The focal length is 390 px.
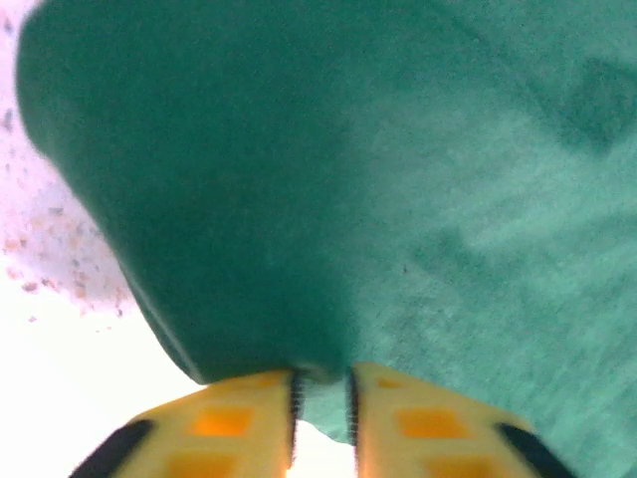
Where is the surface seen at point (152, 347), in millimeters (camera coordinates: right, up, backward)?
(-46, -30, -107)

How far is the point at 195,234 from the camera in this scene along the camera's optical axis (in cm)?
9.7

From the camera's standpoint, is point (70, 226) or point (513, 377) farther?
point (513, 377)

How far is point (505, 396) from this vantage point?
162mm

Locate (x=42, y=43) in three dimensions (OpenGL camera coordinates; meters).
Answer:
(-0.056, 0.039, -0.078)

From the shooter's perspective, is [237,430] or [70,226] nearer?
[237,430]

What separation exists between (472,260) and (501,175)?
0.03 metres

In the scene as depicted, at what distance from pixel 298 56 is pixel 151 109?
3.7cm

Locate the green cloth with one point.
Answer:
(328, 394)

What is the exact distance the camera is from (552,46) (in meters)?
0.12

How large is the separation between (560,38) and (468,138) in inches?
1.74

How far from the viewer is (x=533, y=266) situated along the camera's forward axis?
146mm

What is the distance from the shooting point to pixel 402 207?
0.389ft

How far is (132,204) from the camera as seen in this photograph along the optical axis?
9.0 cm

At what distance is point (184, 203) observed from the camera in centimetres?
9.4

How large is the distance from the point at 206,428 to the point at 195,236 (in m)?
0.05

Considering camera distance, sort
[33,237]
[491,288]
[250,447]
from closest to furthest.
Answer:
[250,447] < [33,237] < [491,288]

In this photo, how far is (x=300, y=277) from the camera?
0.11 m
